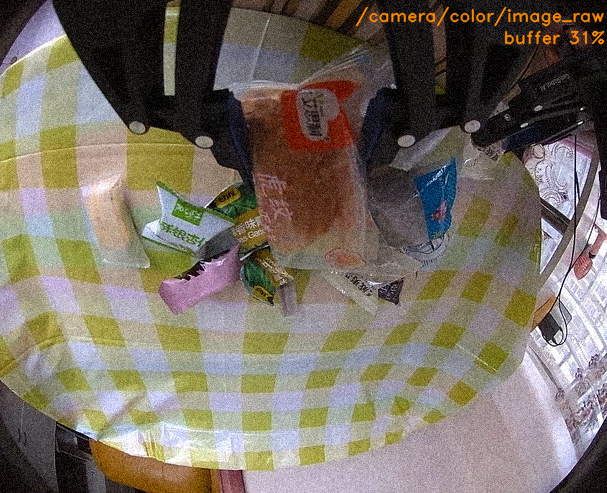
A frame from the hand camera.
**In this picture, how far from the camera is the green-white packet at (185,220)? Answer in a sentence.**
The z-distance from the camera to the green-white packet at (185,220) is 5.4 inches.

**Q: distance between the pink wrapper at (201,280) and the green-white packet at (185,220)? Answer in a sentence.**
The direct distance between the pink wrapper at (201,280) and the green-white packet at (185,220) works out to 2.1 inches.

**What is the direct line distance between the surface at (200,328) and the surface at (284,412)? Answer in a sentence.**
The surface at (200,328) and the surface at (284,412) sit about 10.4 inches from each other.

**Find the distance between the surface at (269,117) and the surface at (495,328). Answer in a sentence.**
As the crow flies, the surface at (269,117) to the surface at (495,328) is 18.8 inches.

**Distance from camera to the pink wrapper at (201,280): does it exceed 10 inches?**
No.

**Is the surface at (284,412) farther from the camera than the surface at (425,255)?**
Yes.

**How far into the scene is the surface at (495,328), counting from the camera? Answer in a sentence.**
As far as I can tell, the surface at (495,328) is 12.0 inches from the camera.

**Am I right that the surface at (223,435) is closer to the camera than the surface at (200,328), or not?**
No.

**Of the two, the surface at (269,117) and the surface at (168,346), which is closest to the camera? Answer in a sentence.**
Of the surface at (269,117) and the surface at (168,346), the shallower in depth is the surface at (269,117).

